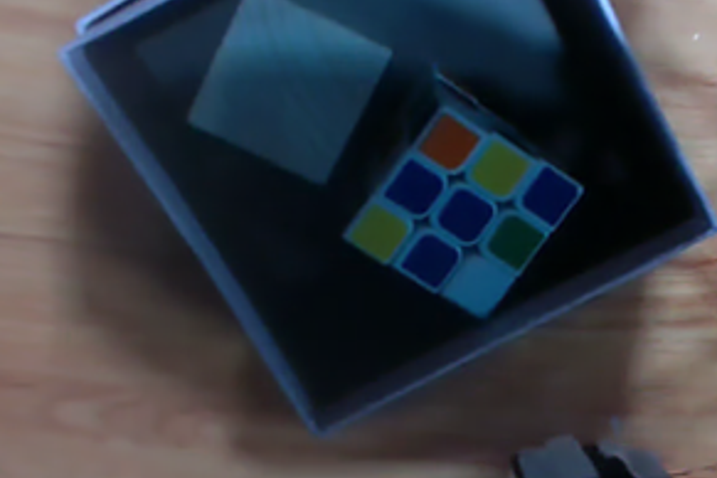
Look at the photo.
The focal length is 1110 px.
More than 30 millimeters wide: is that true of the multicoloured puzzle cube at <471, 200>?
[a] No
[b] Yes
b
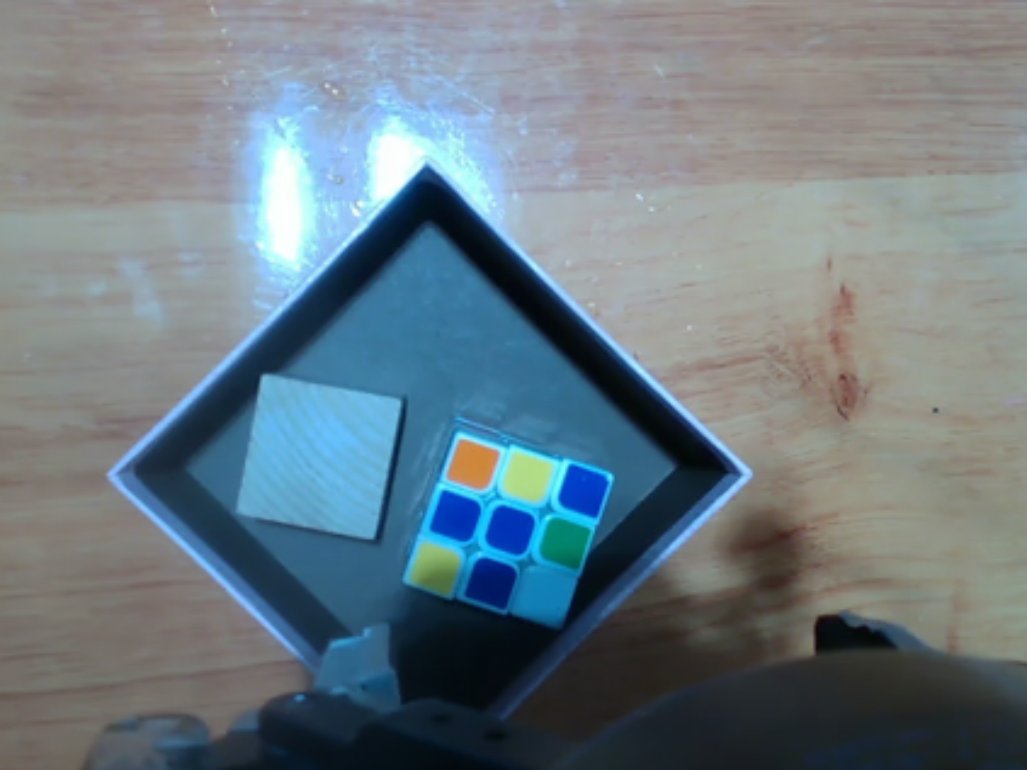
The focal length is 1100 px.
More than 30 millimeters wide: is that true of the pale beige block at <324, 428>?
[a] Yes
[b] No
a
